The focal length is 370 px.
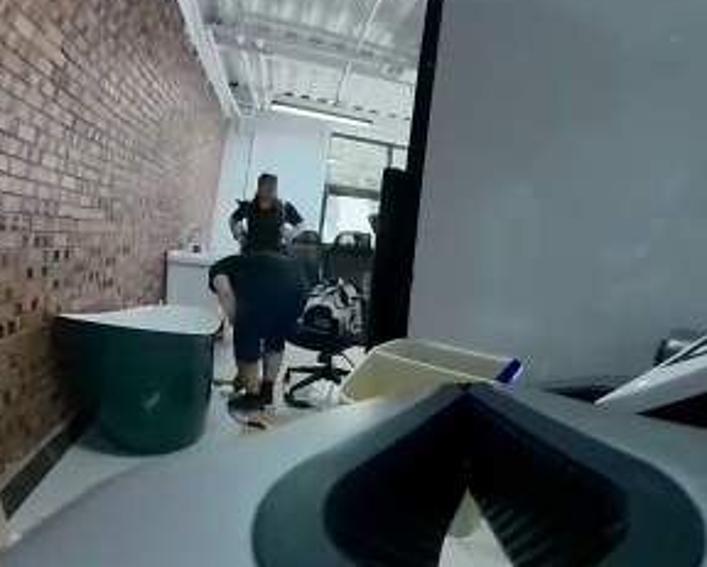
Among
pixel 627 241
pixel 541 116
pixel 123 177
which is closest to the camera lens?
pixel 627 241

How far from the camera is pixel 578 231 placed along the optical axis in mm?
263

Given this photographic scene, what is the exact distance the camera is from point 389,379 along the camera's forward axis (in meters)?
0.314

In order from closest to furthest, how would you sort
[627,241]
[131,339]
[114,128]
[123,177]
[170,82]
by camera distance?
[627,241]
[131,339]
[114,128]
[123,177]
[170,82]

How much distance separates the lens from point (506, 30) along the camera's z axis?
0.944ft

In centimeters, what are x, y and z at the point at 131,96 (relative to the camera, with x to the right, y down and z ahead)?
(-127.9, -95.3, 183.8)

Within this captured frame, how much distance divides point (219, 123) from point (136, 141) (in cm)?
206.7

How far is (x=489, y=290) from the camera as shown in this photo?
12.33 inches

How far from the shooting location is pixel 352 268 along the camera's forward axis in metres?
2.866

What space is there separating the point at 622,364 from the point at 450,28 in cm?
37.3

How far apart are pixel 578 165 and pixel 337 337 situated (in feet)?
7.828

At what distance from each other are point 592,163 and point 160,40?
2604 mm

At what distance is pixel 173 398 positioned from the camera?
163.5 centimetres

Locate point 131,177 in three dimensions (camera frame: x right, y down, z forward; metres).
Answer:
(-1.345, -0.569, 2.104)

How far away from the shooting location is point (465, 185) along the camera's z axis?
32.4 cm

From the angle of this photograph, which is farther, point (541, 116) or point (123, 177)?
point (123, 177)

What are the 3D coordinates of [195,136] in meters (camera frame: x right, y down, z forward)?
(-1.478, -1.261, 3.196)

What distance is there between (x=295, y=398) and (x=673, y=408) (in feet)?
8.508

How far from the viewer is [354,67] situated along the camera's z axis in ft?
10.229

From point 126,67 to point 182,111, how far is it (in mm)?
1075

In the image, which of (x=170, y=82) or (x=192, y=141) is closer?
(x=170, y=82)

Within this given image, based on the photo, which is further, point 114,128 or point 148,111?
point 148,111

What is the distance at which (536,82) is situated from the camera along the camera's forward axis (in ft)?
0.901
